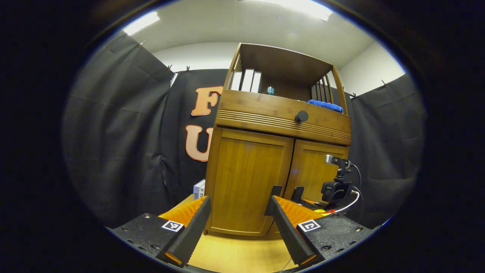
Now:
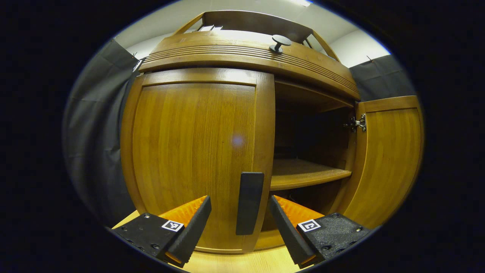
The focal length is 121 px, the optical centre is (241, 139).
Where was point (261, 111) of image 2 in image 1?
[285, 159]
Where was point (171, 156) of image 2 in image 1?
[240, 177]
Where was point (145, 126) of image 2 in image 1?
[226, 161]
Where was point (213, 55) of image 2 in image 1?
[264, 126]
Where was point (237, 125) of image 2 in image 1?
[273, 165]
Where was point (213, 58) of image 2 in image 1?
[264, 129]
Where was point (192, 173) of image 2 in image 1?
[249, 185]
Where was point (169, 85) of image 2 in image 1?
[241, 141]
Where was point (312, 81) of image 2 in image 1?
[315, 140]
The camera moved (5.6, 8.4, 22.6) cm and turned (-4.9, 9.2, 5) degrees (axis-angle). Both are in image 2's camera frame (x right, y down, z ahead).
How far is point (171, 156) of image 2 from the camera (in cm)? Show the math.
In image 1: (240, 177)
Lens distortion: too large to triangulate
Depth ≈ 16.8 cm
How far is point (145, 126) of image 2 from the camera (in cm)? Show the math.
In image 1: (226, 161)
Lens distortion: too large to triangulate
Depth ≈ 15.8 cm
